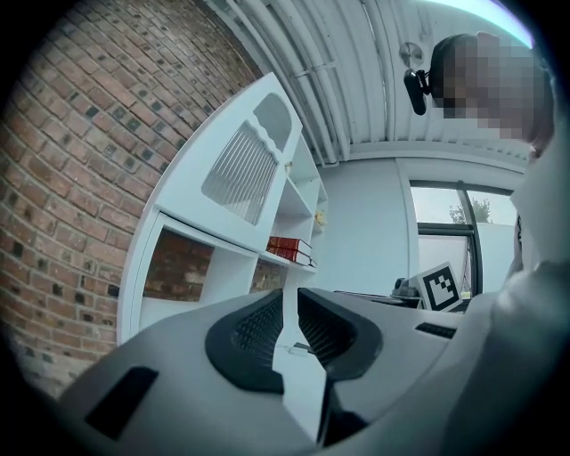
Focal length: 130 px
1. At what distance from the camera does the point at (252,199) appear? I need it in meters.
0.359 meters from the camera.
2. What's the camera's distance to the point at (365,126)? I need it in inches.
The camera is 50.3 inches from the point at (365,126).
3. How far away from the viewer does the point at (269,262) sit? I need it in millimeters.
I'd say 933 millimeters.
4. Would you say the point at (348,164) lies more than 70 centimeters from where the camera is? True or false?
true
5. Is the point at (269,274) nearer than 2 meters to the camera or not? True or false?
true
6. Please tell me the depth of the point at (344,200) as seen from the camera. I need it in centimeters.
Somewhere near 140.1 centimeters.
